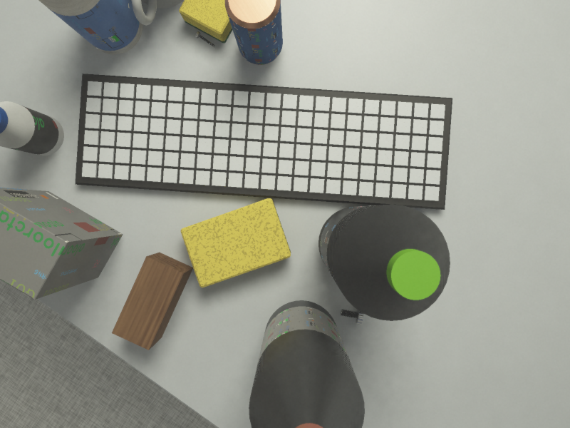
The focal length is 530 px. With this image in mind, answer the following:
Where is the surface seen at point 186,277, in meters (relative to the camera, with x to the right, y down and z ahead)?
(-0.114, 0.074, 0.617)

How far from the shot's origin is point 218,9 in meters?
0.601

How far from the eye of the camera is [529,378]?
0.635m

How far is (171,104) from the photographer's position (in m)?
0.621

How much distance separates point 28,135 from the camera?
22.02 inches

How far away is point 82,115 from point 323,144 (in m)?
0.284

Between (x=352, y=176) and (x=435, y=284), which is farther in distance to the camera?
(x=352, y=176)

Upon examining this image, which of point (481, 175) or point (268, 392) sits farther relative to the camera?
point (481, 175)

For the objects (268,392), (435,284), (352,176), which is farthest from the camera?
(352,176)

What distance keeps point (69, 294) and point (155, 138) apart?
215mm

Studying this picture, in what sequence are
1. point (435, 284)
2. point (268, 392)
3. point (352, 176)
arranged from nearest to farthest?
1. point (435, 284)
2. point (268, 392)
3. point (352, 176)

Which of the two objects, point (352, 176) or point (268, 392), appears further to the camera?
point (352, 176)

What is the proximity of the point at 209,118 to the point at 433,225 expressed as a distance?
320 mm

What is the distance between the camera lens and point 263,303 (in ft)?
2.094

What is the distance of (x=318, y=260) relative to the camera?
637 mm

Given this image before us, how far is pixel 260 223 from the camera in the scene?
0.600 meters

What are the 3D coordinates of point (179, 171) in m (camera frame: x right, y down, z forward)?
(-0.124, -0.050, 0.624)

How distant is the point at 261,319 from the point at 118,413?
3.041 ft

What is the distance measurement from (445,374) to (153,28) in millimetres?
540

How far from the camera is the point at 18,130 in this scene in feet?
1.790

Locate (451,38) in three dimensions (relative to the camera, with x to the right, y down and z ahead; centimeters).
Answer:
(19.7, -20.7, 63.3)

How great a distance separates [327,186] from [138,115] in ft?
0.772

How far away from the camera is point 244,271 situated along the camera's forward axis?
60.1 cm
